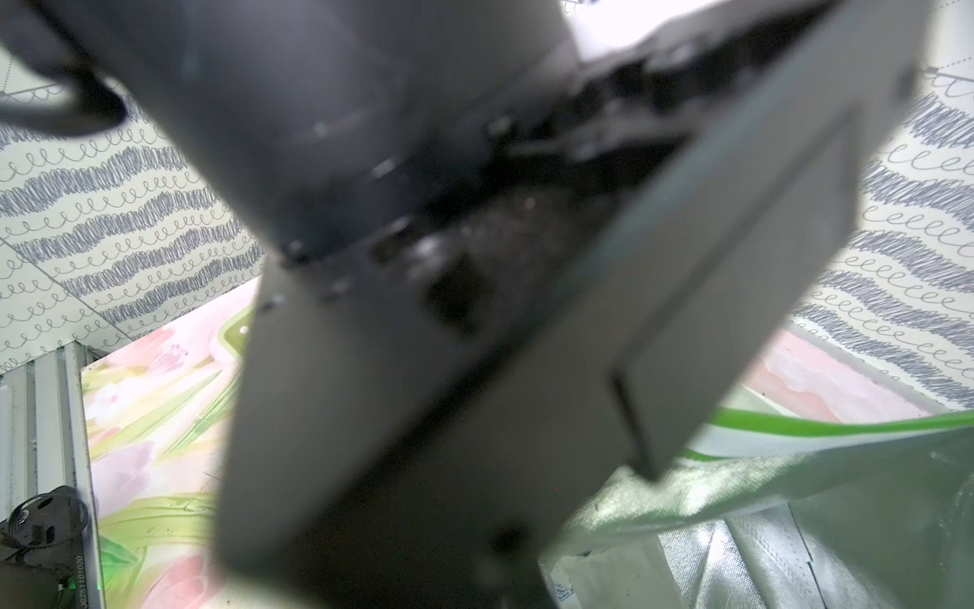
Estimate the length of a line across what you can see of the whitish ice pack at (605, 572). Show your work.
True size ≈ 10.2 cm
Opposite edges: (552, 572), (670, 572)
Apparent size = 670 − 552 = 118 px
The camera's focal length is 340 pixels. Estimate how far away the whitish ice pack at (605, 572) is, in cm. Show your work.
Depth = focal length × true size / apparent size = 340 × 10.2 / 118 = 29.4 cm
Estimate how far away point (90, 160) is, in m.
0.391
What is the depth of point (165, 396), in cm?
41.3
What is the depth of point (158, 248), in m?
0.471
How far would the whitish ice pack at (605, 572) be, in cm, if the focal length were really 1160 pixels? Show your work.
Depth = focal length × true size / apparent size = 1160 × 10.2 / 118 = 100.3 cm
